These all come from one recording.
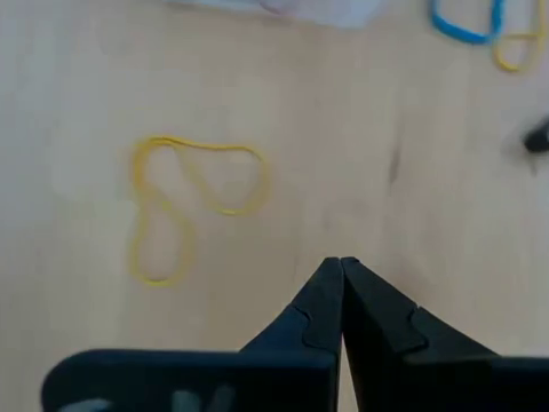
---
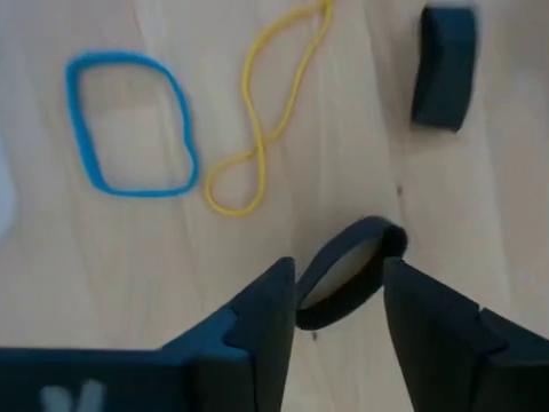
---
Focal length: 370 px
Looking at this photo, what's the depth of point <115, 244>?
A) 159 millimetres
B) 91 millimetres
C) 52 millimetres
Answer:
A
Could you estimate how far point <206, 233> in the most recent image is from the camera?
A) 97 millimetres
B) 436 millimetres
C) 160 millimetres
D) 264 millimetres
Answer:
C
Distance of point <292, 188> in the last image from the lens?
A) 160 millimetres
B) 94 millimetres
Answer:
A
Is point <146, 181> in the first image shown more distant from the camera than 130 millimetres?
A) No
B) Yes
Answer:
B
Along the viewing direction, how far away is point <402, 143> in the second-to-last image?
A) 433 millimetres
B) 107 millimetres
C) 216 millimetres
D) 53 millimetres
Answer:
C
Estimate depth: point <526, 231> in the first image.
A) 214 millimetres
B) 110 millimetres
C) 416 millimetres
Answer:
A
